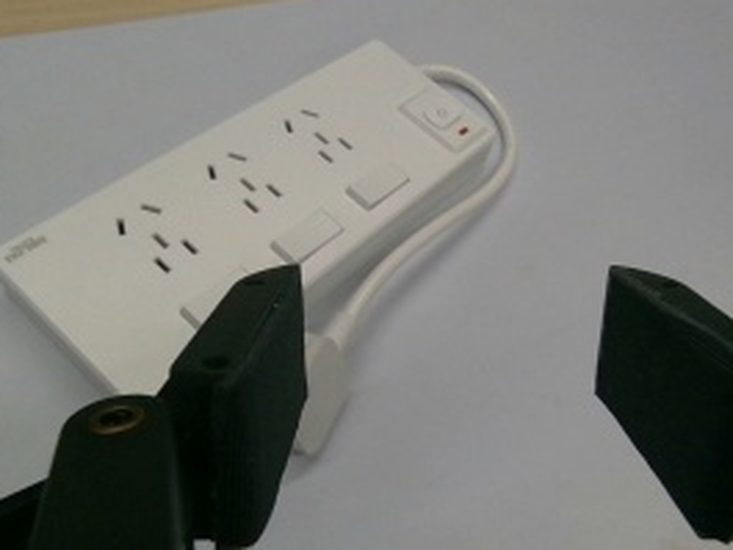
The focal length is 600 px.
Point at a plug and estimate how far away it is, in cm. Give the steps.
Position in the image: (322, 391)
Edge pixels: (317, 450), (329, 338)
Apparent size = √((329 − 317)² + (450 − 338)²) = 113 px
Physical size ≈ 4.3 cm
Distance from the camera = focal length × physical size / apparent size = 600 × 4.3 / 113 = 22.8 cm
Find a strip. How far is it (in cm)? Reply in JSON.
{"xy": [242, 211], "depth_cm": 24.2}
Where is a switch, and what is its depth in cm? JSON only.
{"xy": [430, 114], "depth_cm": 29.1}
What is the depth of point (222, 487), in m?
0.076
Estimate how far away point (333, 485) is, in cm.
22.2
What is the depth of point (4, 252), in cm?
21.2
